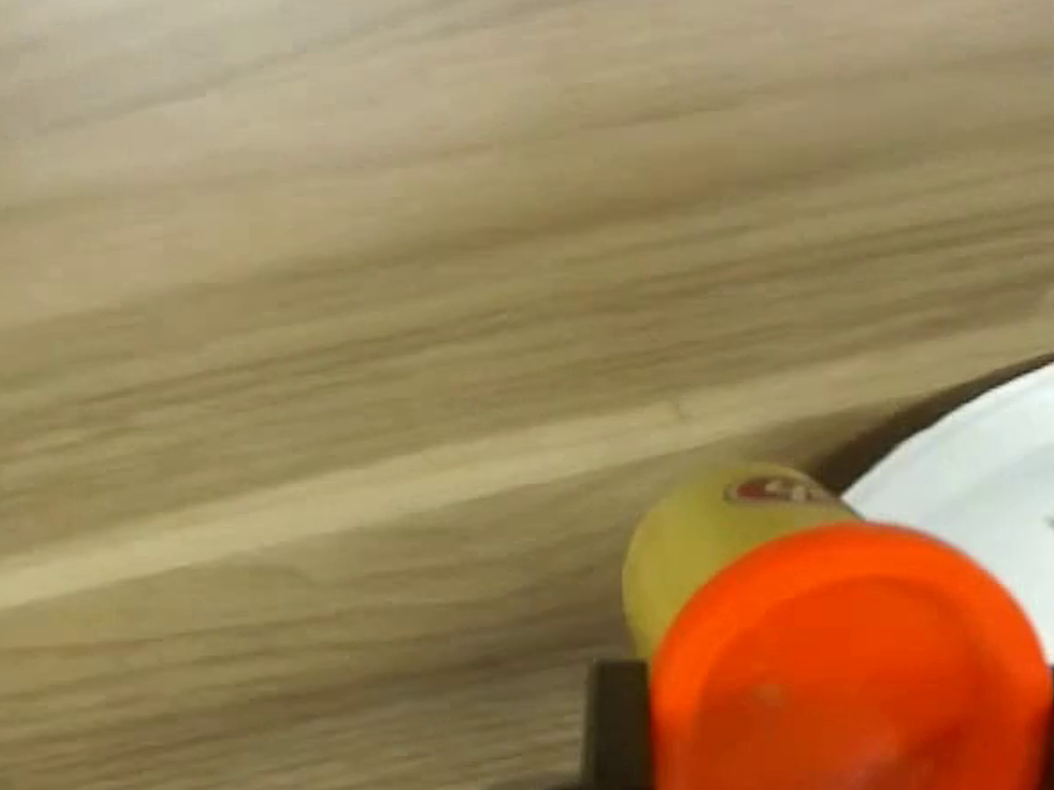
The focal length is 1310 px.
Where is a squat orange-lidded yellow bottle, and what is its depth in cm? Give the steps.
Pixel: (854, 751)
Edge pixels: (652, 723), (1045, 660)
Apparent size = √((1045 − 652)² + (723 − 660)²) = 398 px
Actual size ≈ 4.7 cm
Distance = focal length × actual size ÷ apparent size = 1310 × 4.7 ÷ 398 = 15.5 cm
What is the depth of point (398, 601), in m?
0.276
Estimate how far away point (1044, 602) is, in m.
0.286
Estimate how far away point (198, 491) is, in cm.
26.3
